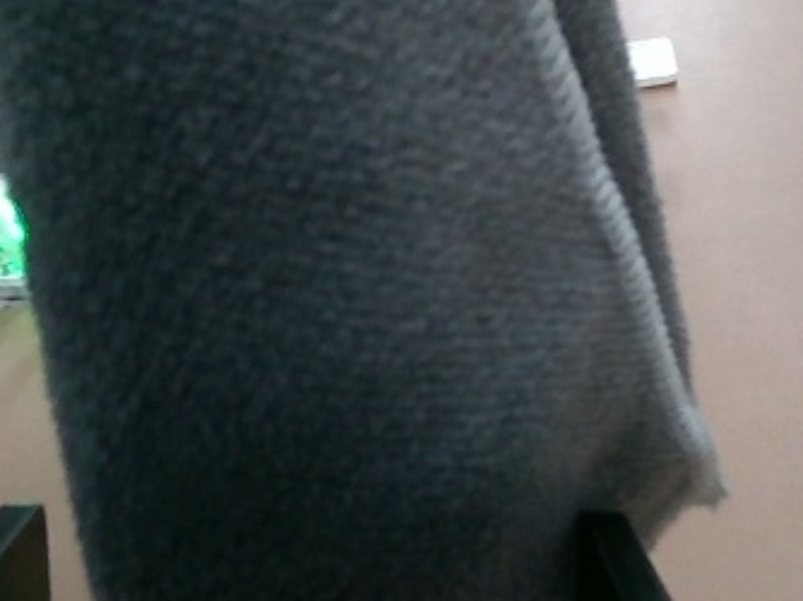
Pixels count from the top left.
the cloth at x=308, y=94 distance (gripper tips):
9cm
